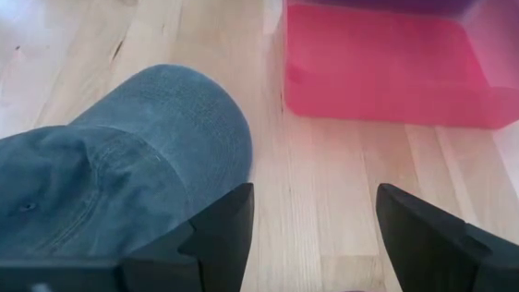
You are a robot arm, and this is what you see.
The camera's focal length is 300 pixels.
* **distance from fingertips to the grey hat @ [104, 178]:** 0.15 metres
